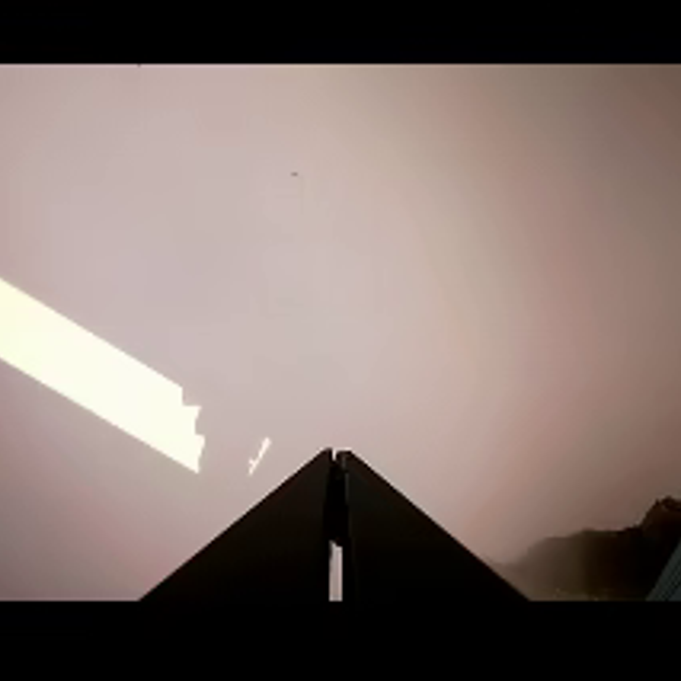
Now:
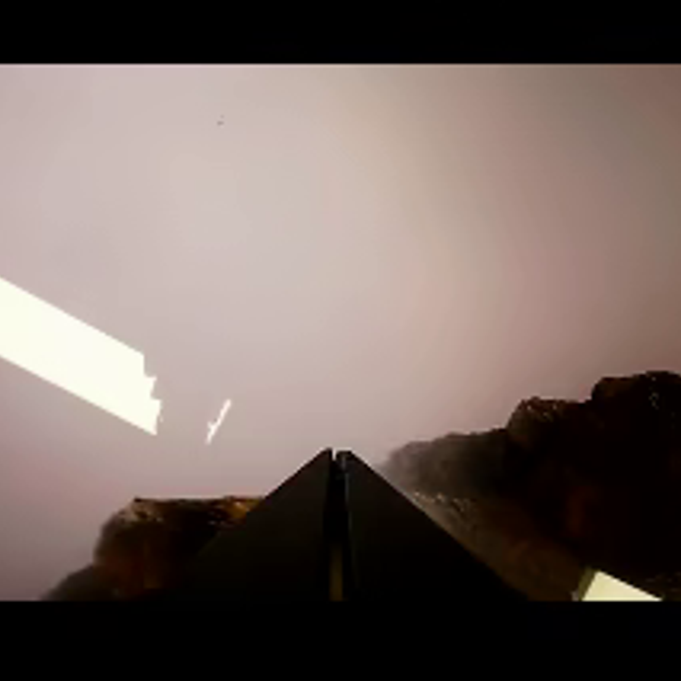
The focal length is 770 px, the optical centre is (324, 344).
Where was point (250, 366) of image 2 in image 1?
[291, 405]
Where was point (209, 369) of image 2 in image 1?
[251, 407]
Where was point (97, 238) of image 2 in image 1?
[148, 278]
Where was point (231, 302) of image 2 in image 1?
[274, 343]
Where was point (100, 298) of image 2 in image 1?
[149, 337]
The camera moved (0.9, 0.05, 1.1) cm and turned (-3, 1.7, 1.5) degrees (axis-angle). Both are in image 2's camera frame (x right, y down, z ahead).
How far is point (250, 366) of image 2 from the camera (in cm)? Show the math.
Same point in image 1: (291, 405)
Lens distortion: small
With the camera's turn undone = (291, 405) rotated by (3, -1.7, -1.5) degrees = (269, 366)
Parallax in x = 269 − 250 = 19 px
Pixels from centre = 269 − 324 = -55 px
Depth = (focal length × move right − pixels from centre × move ahead) / parallax = (770 × 0.9 − (-55) × 1.1) / 19 = (693 − (-60.5)) / 19 = 753.5 / 19 = 39.7 cm
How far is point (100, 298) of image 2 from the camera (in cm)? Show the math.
Same point in image 1: (149, 337)
Lens distortion: small
With the camera's turn undone = (149, 337) rotated by (3, -1.7, -1.5) degrees = (124, 301)
Parallax in x = 124 − 100 = 24 px
Pixels from centre = 124 − 324 = -200 px
Depth = (focal length × move right − pixels from centre × move ahead) / parallax = (770 × 0.9 − (-200) × 1.1) / 24 = (693 − (-220)) / 24 = 913 / 24 = 38.0 cm
